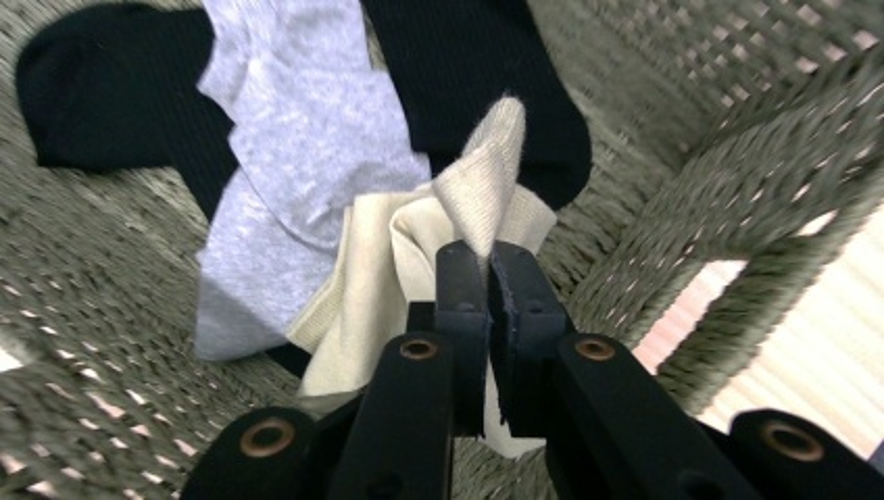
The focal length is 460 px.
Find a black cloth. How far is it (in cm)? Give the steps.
Position in the image: (465, 53)
Endpoints: (408, 122), (556, 71)
Span in the image = √((556 − 408)² + (122 − 71)²) = 157 px
Actual span ≈ 7.5 cm
Distance = focal length × actual span / span in the image = 460 × 7.5 / 157 = 22.0 cm
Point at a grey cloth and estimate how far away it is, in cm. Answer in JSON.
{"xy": [320, 146], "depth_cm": 19.2}
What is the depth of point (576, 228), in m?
0.22
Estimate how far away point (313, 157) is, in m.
0.19
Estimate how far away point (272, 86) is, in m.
0.19
